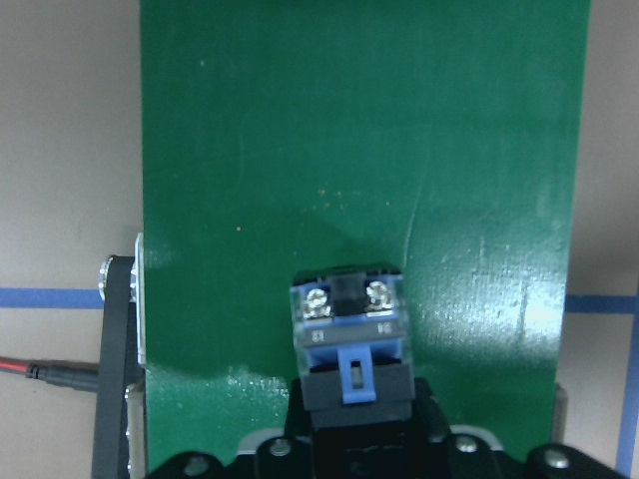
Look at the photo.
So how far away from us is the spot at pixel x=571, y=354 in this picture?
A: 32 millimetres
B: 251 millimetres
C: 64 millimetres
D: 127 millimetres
B
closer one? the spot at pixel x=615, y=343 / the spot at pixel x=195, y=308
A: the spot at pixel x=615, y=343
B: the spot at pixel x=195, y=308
B
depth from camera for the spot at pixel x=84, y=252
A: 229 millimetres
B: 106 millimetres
A
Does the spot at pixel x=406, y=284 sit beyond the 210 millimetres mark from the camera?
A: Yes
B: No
B
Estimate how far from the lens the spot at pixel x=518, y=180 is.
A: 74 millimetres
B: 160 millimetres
B
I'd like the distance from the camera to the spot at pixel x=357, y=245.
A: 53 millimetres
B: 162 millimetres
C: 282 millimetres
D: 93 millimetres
B
